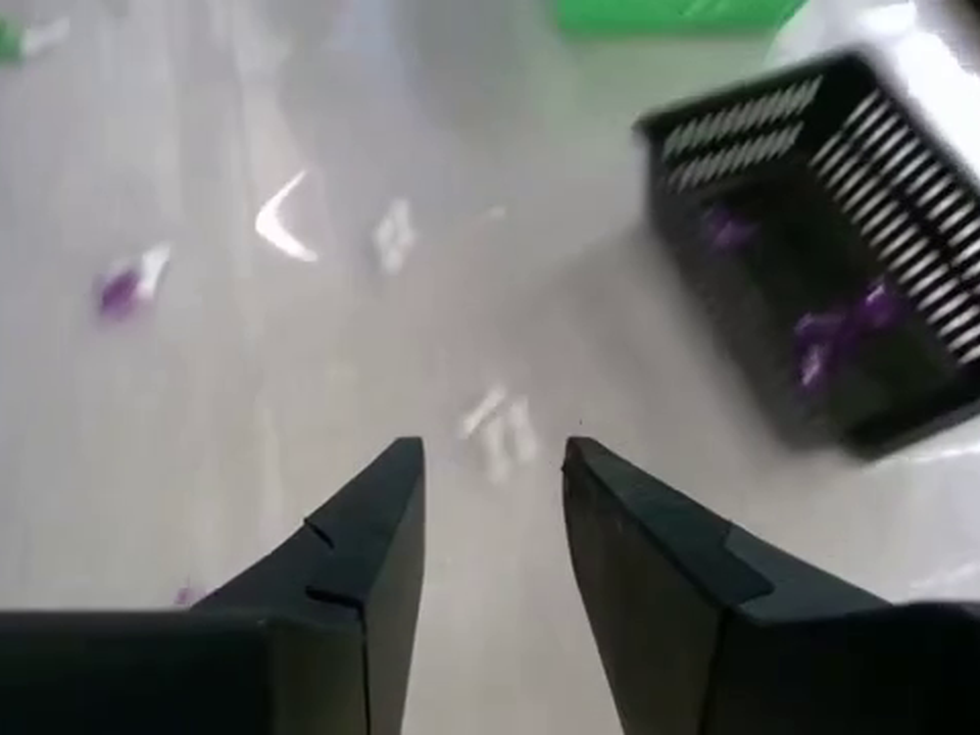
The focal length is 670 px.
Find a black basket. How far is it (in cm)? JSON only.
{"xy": [803, 154], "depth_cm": 31.0}
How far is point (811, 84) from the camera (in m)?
0.282
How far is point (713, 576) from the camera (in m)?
0.064
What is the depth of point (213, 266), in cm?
30.4
